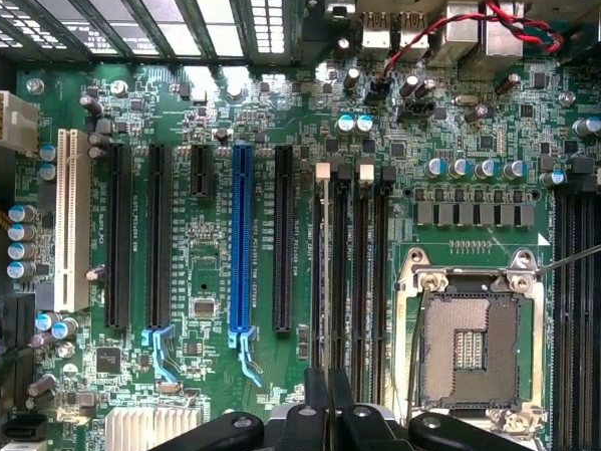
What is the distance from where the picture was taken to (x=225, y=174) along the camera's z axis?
0.657 ft

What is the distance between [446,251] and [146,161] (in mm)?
159

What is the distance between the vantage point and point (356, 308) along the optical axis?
0.652ft

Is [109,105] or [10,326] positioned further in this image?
[109,105]

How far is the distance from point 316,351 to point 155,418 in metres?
0.09

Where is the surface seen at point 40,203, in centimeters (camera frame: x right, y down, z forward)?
(-13.0, -1.1, 19.4)

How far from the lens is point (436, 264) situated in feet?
0.66

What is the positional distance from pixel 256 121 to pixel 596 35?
0.16m

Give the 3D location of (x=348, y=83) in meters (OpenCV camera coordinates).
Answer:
(0.024, -0.070, 0.198)

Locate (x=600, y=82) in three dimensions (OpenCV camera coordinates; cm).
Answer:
(15.6, -7.4, 20.7)

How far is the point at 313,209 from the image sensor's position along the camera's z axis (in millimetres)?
200

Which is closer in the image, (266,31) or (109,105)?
(266,31)

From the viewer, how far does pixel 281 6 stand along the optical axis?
5.96 inches

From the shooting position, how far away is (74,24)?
0.549ft

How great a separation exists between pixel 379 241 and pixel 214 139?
0.10 m

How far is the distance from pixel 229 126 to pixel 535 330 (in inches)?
7.42

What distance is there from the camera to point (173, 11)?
0.16 metres

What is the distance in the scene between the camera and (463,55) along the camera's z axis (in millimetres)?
191

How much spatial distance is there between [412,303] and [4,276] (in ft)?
0.67

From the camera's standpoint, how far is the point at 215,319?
198mm

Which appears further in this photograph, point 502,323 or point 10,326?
point 502,323
